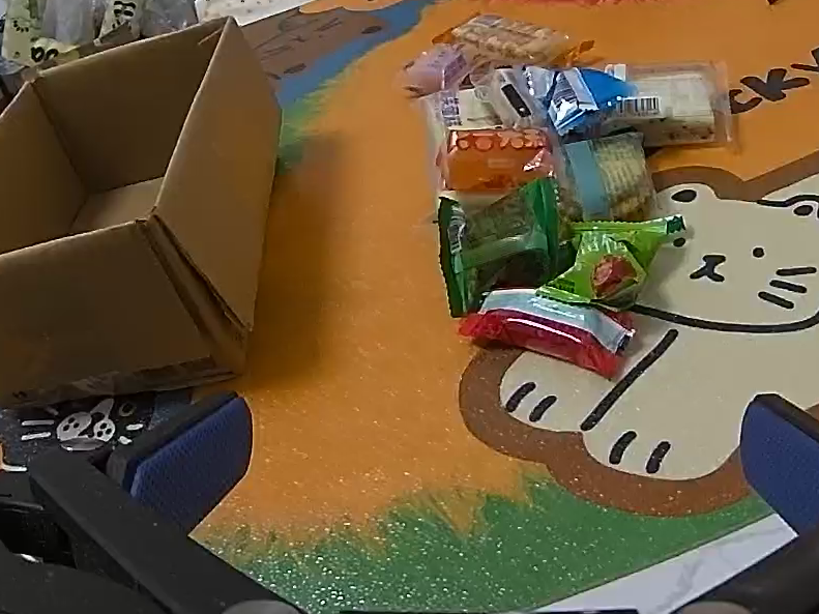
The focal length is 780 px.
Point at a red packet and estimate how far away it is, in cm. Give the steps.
Location: (549, 332)
Edges: (479, 309), (625, 349)
Size in pixels = √((625 − 479)² + (349 − 309)²) = 151 px
Real size ≈ 6.5 cm
Distance from the camera = focal length × real size / size in pixels = 780 × 6.5 / 151 = 33.6 cm
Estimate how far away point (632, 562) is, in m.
0.241
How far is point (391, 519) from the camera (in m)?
0.273
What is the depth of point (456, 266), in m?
0.346
